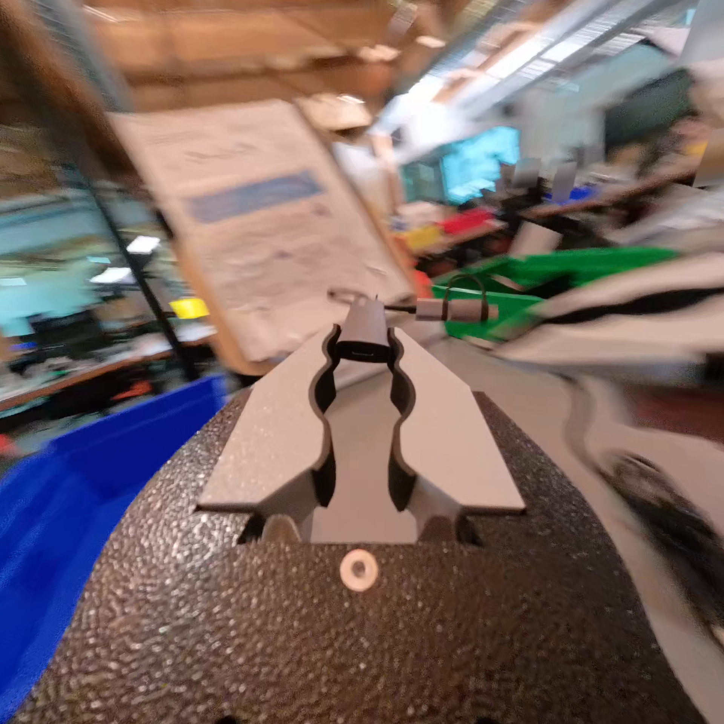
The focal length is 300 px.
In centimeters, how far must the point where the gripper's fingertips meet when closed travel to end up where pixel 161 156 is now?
53.1

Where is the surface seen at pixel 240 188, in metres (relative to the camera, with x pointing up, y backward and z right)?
(0.274, -0.481, -0.193)

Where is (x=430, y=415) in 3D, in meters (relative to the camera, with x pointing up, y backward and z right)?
(-0.015, -0.086, 0.019)

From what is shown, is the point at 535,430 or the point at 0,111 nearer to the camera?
the point at 535,430

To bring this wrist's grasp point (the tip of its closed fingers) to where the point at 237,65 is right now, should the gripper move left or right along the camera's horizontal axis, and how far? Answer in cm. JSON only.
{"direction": "left", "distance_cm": 169.6}

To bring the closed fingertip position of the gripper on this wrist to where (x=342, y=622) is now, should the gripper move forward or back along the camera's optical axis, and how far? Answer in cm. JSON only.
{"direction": "back", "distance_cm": 10.8}

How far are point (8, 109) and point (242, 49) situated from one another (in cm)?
284.9

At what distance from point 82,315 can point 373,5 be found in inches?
192.20

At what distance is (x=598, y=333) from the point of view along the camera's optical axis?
4.94 inches

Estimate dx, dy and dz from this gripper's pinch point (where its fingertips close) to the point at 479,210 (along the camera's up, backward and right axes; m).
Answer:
(1.032, -1.951, 0.816)

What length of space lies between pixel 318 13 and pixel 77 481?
5.320 m

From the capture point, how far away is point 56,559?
29.4cm

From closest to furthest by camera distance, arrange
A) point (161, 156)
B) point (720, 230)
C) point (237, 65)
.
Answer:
point (161, 156) → point (720, 230) → point (237, 65)

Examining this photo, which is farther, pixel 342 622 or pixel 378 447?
pixel 378 447

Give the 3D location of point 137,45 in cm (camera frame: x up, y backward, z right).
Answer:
(316.2, -303.4, -223.9)

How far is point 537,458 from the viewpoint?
7.4cm

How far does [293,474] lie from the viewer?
0.069 m

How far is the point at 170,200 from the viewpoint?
447mm

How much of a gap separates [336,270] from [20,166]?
6.697 m

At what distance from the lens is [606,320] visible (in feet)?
0.470

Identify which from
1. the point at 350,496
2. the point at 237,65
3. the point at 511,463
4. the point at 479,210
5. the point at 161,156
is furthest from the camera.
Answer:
the point at 237,65

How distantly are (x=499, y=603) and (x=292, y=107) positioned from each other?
2.456ft

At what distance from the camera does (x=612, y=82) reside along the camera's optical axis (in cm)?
482.8

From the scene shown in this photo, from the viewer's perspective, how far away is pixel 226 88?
4347mm

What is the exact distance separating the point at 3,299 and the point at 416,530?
21.246 ft

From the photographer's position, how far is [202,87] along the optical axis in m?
4.237
